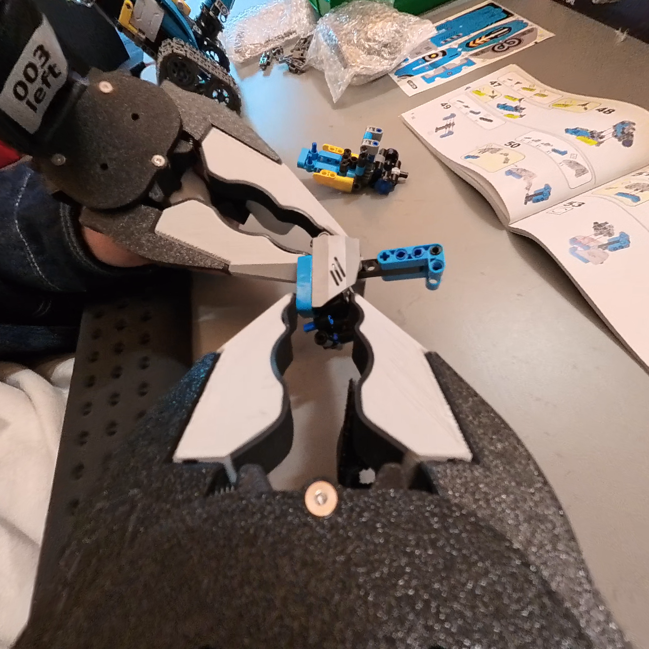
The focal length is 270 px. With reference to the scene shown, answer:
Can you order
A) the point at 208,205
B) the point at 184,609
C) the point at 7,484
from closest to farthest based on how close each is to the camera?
the point at 184,609, the point at 208,205, the point at 7,484

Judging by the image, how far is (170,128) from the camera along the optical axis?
14.0cm

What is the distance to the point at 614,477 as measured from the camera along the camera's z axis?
0.464 feet

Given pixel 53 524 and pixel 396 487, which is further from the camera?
pixel 53 524

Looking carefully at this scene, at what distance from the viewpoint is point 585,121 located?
217 millimetres

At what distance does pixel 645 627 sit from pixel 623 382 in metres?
0.111

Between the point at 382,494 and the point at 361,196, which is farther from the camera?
the point at 361,196

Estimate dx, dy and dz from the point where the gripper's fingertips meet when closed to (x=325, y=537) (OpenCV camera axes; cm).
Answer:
(0.1, 5.2, -10.6)

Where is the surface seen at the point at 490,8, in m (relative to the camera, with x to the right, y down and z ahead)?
(0.214, -0.407, 0.350)

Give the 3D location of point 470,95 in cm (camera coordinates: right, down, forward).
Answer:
(15.2, -23.9, 28.5)

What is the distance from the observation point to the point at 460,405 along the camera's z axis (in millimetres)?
75

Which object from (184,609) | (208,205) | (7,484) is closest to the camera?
(184,609)

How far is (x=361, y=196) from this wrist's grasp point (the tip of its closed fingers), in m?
0.160

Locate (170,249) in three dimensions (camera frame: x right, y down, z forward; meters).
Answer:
(-0.079, -0.038, 0.139)

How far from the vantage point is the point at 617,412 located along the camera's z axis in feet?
0.500

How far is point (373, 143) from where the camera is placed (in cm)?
22.7

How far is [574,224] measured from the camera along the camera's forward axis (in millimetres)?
190

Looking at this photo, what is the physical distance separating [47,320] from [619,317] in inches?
18.43

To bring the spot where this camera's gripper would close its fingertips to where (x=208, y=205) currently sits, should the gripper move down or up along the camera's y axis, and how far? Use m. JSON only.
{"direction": "up", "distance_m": 0.048}

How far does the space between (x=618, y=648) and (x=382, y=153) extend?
0.291 metres

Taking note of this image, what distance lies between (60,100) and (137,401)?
0.176 m

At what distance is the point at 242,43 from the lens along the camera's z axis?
1.395 ft

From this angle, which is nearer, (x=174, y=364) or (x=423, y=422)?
(x=423, y=422)

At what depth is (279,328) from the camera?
106 millimetres

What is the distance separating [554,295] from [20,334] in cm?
44.9

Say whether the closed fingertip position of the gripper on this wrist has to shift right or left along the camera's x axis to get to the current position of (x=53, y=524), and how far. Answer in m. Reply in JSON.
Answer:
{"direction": "left", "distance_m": 0.170}

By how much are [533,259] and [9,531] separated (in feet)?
1.332
